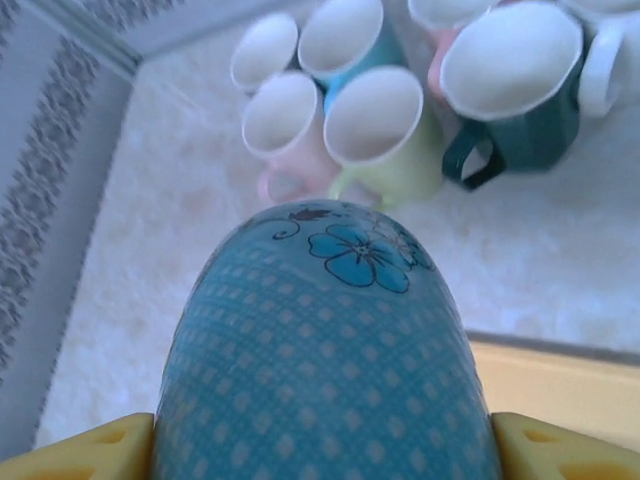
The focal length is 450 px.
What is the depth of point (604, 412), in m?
0.293
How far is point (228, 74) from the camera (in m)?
0.620
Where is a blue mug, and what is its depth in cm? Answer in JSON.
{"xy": [324, 413], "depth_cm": 6.8}
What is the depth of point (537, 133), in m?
0.293
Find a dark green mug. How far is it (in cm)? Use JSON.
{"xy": [511, 80], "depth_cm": 31.2}
